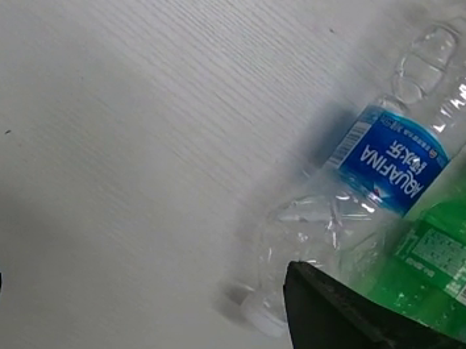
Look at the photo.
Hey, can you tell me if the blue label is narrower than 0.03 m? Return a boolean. false
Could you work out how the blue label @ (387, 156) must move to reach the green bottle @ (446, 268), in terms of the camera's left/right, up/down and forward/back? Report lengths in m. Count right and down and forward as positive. [0.046, 0.065, 0.023]
